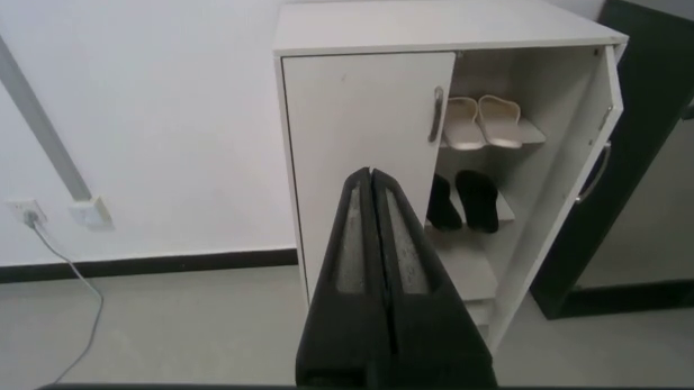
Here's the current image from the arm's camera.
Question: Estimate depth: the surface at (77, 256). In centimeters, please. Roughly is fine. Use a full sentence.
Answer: The surface at (77, 256) has a depth from the camera of 101 centimeters.

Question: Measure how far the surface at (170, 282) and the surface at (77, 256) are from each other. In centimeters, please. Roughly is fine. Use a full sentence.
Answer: distance from the surface at (170, 282) to the surface at (77, 256) is roughly 26 centimeters

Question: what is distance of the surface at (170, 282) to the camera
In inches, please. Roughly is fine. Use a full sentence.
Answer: The camera sees the surface at (170, 282) at a depth of 41 inches.

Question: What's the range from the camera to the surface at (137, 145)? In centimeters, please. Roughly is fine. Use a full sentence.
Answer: From the lens, the surface at (137, 145) is about 82 centimeters away.

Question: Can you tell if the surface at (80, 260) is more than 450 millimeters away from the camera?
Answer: Yes

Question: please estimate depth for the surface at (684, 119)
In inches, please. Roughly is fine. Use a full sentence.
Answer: The surface at (684, 119) appears at a camera distance of 24 inches.

